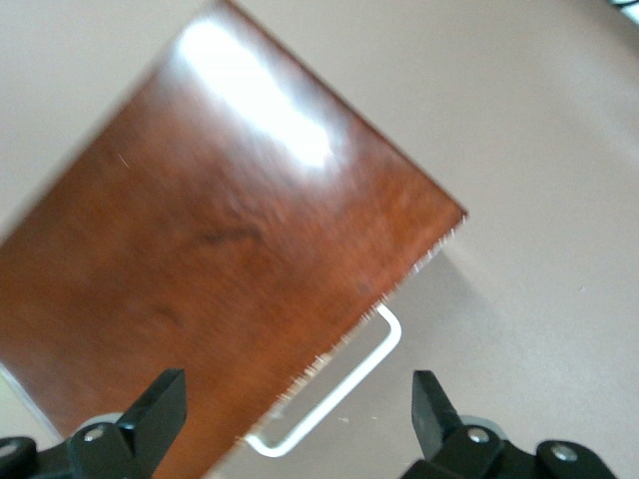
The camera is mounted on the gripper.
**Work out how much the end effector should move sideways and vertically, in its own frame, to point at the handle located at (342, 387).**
right by 0.035 m, down by 0.142 m

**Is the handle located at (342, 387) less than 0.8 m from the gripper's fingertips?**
yes

